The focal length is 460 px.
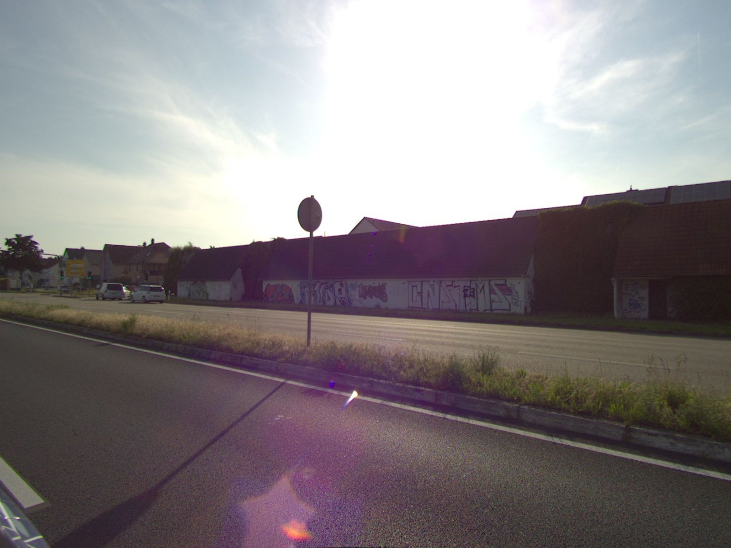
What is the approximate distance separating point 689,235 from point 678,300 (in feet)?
12.3

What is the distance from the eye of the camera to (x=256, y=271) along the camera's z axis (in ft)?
166

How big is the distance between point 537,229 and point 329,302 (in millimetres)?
18268

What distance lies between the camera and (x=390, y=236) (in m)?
38.8

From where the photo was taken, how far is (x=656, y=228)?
2585cm

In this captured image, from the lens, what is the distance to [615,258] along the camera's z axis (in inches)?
1079

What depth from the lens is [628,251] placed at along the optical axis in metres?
25.7

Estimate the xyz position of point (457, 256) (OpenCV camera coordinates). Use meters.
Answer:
(6.60, -1.22, 32.94)

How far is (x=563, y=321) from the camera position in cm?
2284

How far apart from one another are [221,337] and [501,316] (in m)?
19.1

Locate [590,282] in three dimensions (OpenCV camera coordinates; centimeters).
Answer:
(1371, 51, 2809)

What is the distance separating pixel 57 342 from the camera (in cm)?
1136

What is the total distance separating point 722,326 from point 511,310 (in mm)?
11608

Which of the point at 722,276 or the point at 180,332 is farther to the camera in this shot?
the point at 722,276

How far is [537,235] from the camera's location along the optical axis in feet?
99.2

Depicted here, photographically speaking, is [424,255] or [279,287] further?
[279,287]

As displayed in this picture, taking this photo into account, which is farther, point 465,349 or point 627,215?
point 627,215

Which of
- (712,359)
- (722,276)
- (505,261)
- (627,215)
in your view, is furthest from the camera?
(505,261)

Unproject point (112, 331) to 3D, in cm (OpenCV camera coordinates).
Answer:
(-677, 149, 1209)

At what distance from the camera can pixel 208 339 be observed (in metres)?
9.34

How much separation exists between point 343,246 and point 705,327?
2785cm

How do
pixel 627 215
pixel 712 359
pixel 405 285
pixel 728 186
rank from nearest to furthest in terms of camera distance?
pixel 712 359
pixel 627 215
pixel 405 285
pixel 728 186

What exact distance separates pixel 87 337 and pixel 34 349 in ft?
6.58
